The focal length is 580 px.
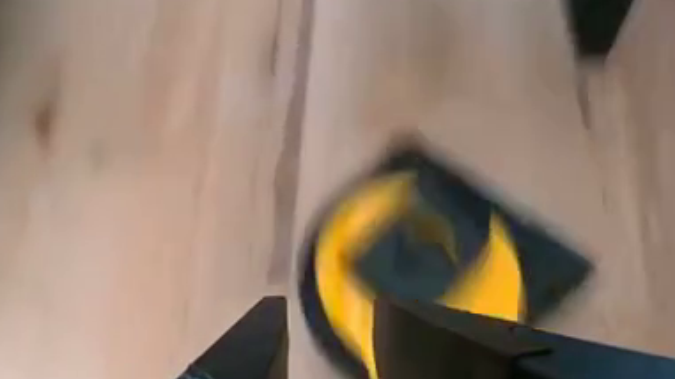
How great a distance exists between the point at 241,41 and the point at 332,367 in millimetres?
165

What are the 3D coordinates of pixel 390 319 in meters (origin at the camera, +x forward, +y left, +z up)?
(0.096, -0.009, -0.022)

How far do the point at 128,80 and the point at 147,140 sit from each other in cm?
3.9

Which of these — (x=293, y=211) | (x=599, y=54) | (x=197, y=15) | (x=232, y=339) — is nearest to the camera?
(x=232, y=339)

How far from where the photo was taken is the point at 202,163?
0.852 feet

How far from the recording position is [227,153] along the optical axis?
26.1 centimetres

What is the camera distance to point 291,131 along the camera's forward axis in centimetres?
26.2

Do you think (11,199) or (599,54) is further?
(11,199)

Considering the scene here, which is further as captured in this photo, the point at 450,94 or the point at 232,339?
the point at 450,94

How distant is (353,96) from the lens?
0.267 meters

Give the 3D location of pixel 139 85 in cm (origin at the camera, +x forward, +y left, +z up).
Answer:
(28.3, 10.0, 5.2)

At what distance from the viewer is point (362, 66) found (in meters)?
0.273

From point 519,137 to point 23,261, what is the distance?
0.736 ft

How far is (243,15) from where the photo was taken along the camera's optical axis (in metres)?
0.294

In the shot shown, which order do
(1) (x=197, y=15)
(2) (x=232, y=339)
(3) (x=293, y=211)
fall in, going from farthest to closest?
(1) (x=197, y=15)
(3) (x=293, y=211)
(2) (x=232, y=339)

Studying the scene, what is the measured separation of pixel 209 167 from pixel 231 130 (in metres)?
0.021

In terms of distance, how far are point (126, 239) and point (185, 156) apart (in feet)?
0.153

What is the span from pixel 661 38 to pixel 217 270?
213 millimetres

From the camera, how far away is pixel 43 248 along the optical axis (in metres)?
0.249

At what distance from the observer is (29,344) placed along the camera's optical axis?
228 mm

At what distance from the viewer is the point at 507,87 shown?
25.9cm

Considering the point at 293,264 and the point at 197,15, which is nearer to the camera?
the point at 293,264

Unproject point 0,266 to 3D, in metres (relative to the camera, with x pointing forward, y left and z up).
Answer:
(0.246, 0.154, -0.035)
